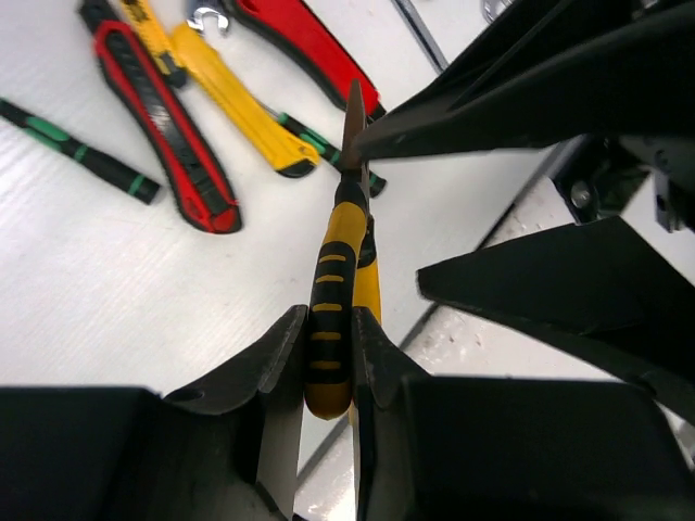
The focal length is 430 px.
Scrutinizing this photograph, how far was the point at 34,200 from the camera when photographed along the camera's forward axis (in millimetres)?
255

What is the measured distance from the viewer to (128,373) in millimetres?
294

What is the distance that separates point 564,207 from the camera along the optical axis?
0.45 m

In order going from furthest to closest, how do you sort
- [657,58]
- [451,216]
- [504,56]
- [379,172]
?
[451,216]
[379,172]
[504,56]
[657,58]

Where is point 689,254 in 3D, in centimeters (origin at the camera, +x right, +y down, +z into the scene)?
(46.5, -1.7, 56.3)

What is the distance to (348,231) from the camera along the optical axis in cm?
14.9

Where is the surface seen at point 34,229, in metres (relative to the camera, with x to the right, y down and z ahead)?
(-0.189, -0.023, 0.257)

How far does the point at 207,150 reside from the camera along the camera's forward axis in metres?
0.28

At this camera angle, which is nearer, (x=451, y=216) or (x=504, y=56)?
(x=504, y=56)

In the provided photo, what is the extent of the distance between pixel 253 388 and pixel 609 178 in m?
0.51

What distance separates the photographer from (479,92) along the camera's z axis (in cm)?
10.9

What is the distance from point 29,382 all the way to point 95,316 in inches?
2.20

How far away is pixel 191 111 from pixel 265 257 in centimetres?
11.4

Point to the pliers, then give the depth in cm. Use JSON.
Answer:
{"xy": [339, 271], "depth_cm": 13.6}

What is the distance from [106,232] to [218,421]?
10.68 inches

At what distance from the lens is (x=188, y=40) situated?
10.63 inches

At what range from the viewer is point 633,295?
0.12 meters

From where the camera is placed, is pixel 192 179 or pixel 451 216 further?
pixel 451 216
